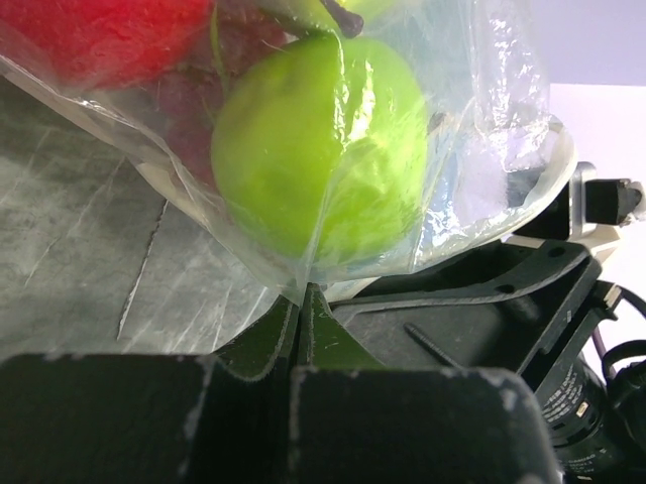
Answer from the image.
How far away from the viewer does point (92, 275) sit? Report lengths in millimetres. Digits only.
180

In this picture, how far from the camera is point (507, 145)? Report lengths in millimetres. Digits only.
154

Check whether the distance from the camera to point (507, 124) is below 200 mm. (yes/no)
yes

